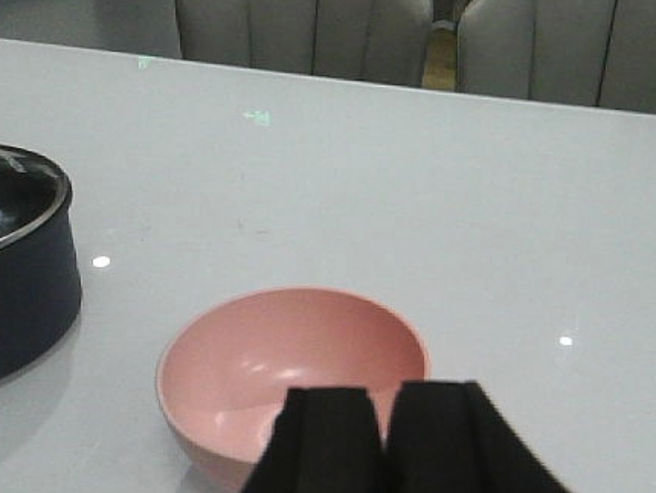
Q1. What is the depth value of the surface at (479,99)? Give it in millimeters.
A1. Roughly 904 mm.

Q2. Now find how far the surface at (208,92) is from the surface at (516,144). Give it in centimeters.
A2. roughly 37.5 cm

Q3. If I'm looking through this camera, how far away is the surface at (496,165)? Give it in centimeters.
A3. 73.8 cm, roughly.

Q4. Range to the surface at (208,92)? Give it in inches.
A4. Roughly 36.0 in.

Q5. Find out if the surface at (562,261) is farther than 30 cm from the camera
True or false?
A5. True

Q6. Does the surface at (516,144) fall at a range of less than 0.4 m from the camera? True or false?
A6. False

